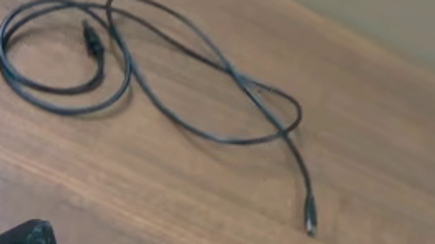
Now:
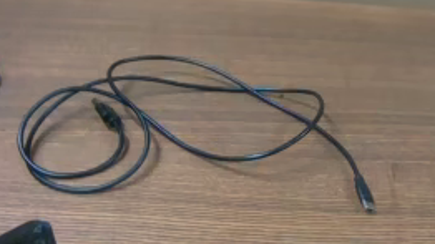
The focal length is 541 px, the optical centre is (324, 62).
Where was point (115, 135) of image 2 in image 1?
[94, 64]
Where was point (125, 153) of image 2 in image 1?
[97, 86]
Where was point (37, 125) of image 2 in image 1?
[20, 23]
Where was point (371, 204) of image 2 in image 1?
[313, 228]
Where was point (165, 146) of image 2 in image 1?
[137, 95]
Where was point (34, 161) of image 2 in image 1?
[6, 58]
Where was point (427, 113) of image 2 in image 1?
[385, 162]
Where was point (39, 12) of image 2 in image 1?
out of view
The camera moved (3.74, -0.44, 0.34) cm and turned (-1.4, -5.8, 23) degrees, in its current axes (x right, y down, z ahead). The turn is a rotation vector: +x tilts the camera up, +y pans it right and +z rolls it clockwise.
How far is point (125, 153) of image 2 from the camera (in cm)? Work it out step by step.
In image 1: (97, 86)
Lens distortion: small
With the camera's turn undone = (97, 86) rotated by (1.4, 5.8, -23) degrees = (182, 145)
Parallax in x = 182 - 125 = 57 px
Pixels from centre = 182 - 324 = -142 px
Depth = (focal length * move right - pixels from centre * move ahead) / parallax = (541 * 3.74 - (-142) * 0.34) / 57 = (2023.34 - (-48.28)) / 57 = 2071.62 / 57 = 36.3 cm
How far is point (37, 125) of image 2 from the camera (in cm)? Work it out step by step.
In image 1: (20, 23)
Lens distortion: small
With the camera's turn undone = (20, 23) rotated by (1.4, 5.8, -23) degrees = (93, 118)
Parallax in x = 93 - 37 = 56 px
Pixels from centre = 93 - 324 = -231 px
Depth = (focal length * move right - pixels from centre * move ahead) / parallax = (541 * 3.74 - (-231) * 0.34) / 56 = (2023.34 - (-78.54)) / 56 = 2101.88 / 56 = 37.5 cm
